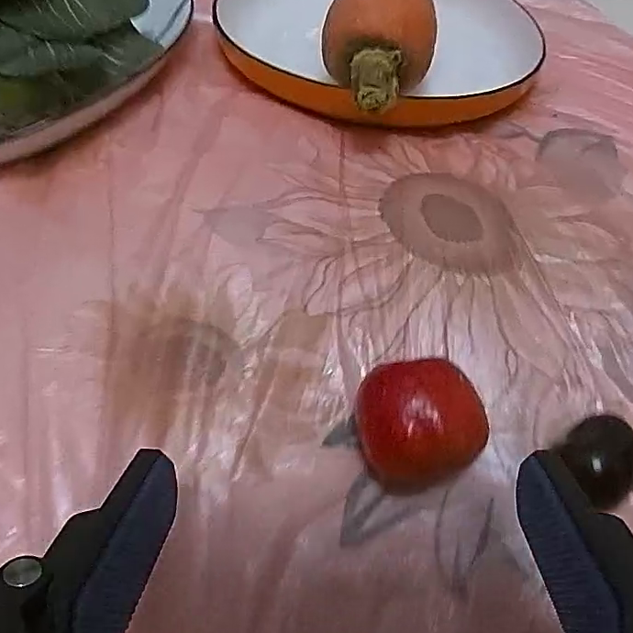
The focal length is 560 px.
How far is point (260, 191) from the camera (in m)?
0.196
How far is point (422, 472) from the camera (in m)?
0.137
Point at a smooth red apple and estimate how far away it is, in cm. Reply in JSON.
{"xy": [422, 426], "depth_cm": 13.5}
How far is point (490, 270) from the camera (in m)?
0.188
